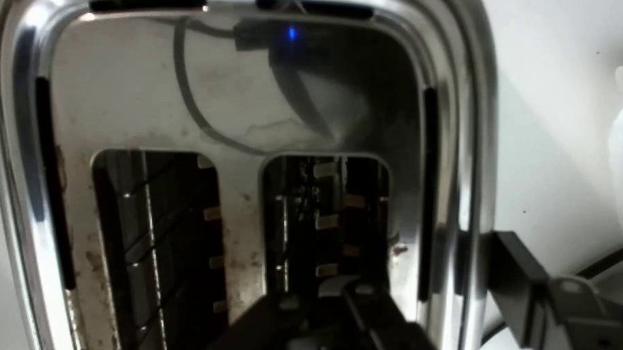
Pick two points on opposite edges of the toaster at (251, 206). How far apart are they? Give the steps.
Real size ≈ 13.8 cm
Endpoints: (1, 206), (493, 206)
Apparent size = 493 - 1 = 492 px
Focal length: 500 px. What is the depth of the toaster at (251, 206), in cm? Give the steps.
Distance from the camera = focal length * real size / apparent size = 500 * 13.8 / 492 = 14.0 cm
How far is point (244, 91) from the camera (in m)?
0.132
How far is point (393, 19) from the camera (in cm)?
12.4
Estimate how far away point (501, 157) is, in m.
0.327
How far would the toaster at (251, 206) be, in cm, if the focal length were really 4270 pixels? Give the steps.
Distance from the camera = focal length * real size / apparent size = 4270 * 13.8 / 492 = 119.8 cm
